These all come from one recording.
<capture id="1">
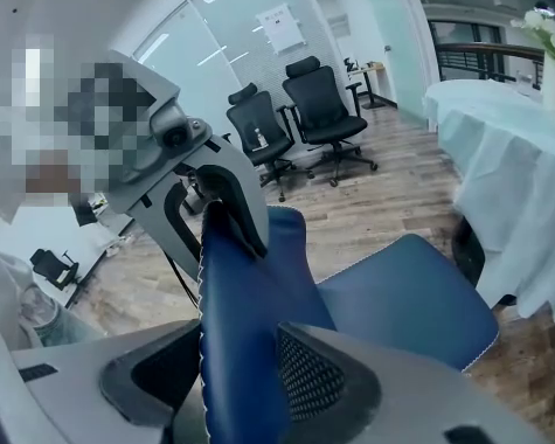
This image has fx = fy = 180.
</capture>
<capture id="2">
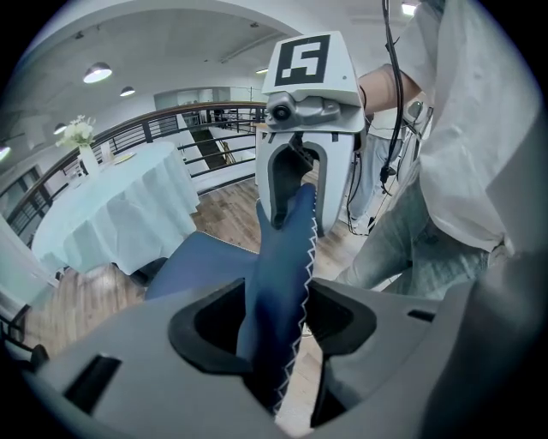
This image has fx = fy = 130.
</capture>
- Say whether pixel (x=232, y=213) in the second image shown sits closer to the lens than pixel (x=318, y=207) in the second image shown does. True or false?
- false
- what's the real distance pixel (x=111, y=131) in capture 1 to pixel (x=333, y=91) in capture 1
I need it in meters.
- ~1.98 metres
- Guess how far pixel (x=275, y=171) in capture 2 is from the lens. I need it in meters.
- ~0.15 metres
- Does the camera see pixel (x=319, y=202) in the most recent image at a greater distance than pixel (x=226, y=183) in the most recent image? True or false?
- false
